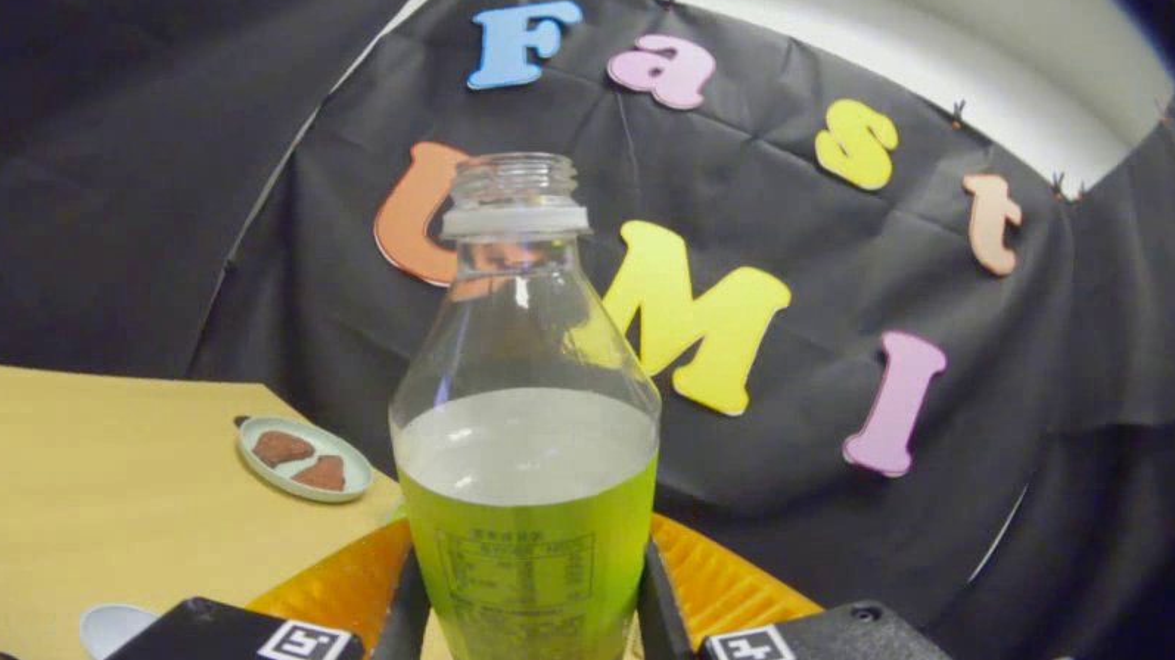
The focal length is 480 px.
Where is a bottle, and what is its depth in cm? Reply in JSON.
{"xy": [524, 404], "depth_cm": 9.4}
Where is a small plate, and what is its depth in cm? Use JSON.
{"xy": [328, 445], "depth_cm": 72.4}
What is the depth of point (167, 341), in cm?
83.8
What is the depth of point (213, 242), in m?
0.865
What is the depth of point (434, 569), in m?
0.101
